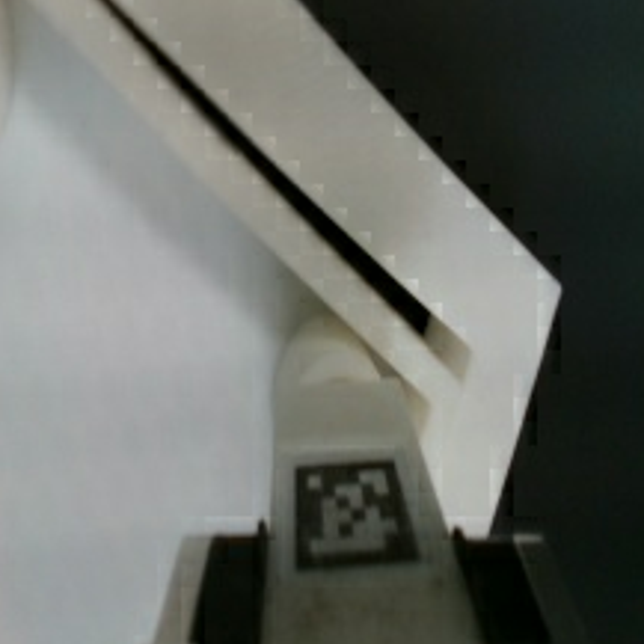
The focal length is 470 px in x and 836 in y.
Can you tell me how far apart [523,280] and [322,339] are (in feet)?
0.18

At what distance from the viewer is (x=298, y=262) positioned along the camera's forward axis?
4.52 inches

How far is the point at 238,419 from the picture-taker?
0.476ft

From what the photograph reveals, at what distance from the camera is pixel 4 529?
137mm

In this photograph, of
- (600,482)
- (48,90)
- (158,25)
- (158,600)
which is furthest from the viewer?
(600,482)

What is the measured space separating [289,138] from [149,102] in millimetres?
31

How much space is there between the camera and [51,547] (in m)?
0.14

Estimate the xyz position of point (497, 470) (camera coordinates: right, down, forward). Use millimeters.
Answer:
(49, 23, 130)

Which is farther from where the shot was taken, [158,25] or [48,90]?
[48,90]

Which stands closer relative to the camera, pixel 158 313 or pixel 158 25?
pixel 158 25

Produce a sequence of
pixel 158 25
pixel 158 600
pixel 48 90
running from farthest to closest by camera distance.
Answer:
pixel 158 600
pixel 48 90
pixel 158 25

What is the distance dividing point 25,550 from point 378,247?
0.375 ft

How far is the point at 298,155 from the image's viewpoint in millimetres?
110

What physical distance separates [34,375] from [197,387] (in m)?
0.04

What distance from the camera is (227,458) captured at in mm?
146

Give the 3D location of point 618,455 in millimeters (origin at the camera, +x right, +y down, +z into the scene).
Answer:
(108, 27, 170)

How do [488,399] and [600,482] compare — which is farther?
[600,482]

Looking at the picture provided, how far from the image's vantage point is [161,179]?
0.13 m

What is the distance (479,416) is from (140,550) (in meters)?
0.10

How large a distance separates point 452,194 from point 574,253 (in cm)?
6.6

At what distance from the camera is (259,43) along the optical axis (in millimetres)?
105

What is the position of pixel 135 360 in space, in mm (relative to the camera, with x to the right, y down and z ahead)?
(-55, 6, 138)

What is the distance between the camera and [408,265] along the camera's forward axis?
0.389 feet
